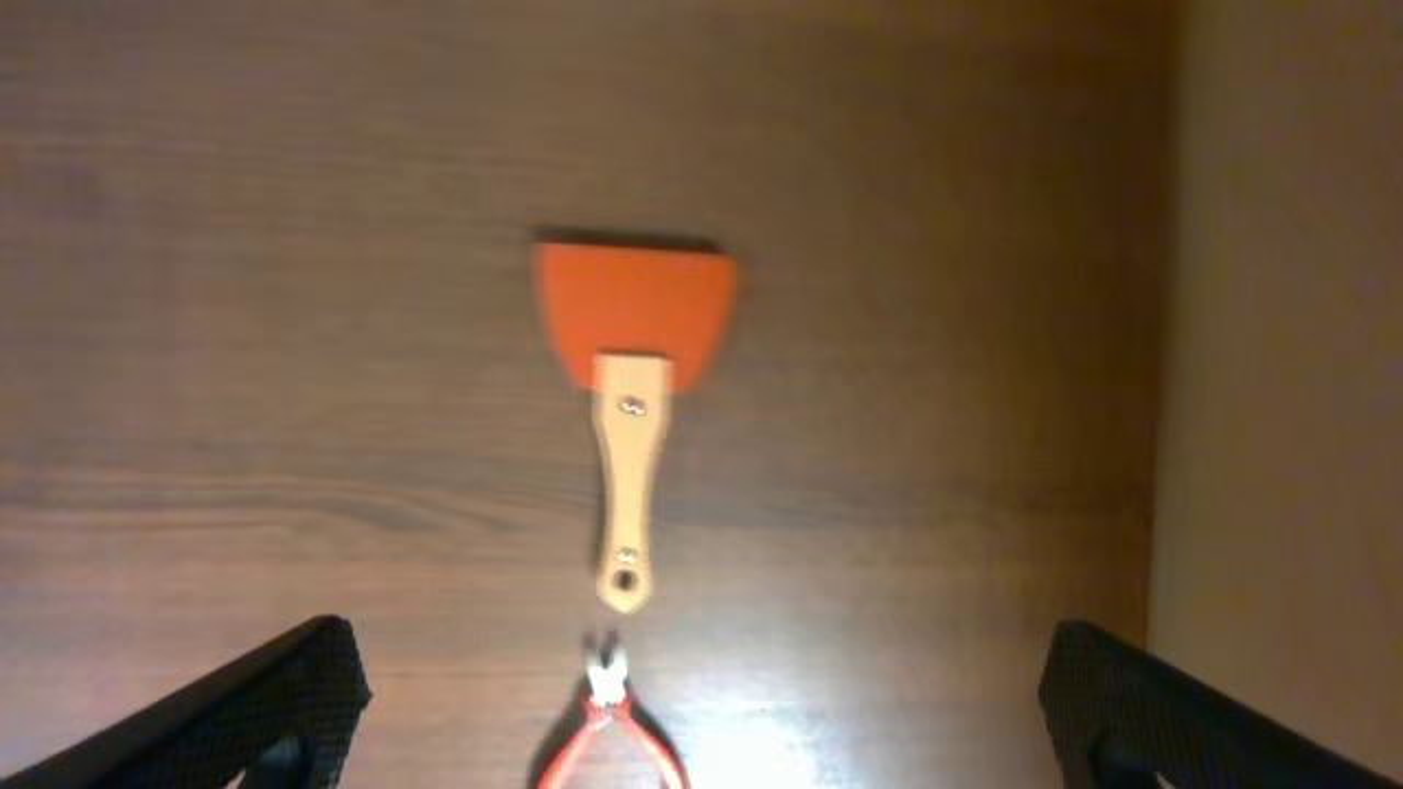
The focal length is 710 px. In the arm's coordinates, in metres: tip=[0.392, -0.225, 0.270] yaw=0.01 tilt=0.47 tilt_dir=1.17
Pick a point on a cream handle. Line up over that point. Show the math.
Cream handle: pixel (630, 380)
Going straight down, the gripper lands at: (591, 458)
Gap right in the picture ≈ 0.018 m
Gap up in the picture ≈ 0.041 m
Picture right, in the arm's axes = (cos(yaw), sin(yaw)) = (cos(0.01), sin(0.01)) = (1.000, 0.010)
Picture up, in the arm's axes = (-sin(yaw), cos(yaw)) = (-0.010, 1.000)
Move = gap right × picture right + gap up × picture up = 0.018 × (1.000, 0.010) + 0.041 × (-0.010, 1.000) = (0.018, 0.041) m
New position = tip + move = (0.392, -0.225) + (0.018, 0.041) = (0.410, -0.184) m
Length of the move = √(0.018² + 0.041²) = 0.045 m
Lined up to begin with (within 0.02 m)? 0.045 ≥ 0.02, so no
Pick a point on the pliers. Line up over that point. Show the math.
Pliers: pixel (606, 700)
Going straight down, the gripper lands at: (591, 458)
Gap right in the picture ≈ 0.007 m
Gap up in the picture ≈ -0.123 m
Picture right, in the arm's axes = (cos(yaw), sin(yaw)) = (cos(0.01), sin(0.01)) = (1.000, 0.010)
Picture up, in the arm's axes = (-sin(yaw), cos(yaw)) = (-0.010, 1.000)
Move = gap right × picture right + gap up × picture up = 0.007 × (1.000, 0.010) + (-0.123) × (-0.010, 1.000) = (0.008, -0.123) m
New position = tip + move = (0.392, -0.225) + (0.008, -0.123) = (0.400, -0.348) m
Length of the move = √(0.008² + (-0.123)²) = 0.123 m
Lined up to begin with (within 0.02 m)? 0.123 ≥ 0.02, so no
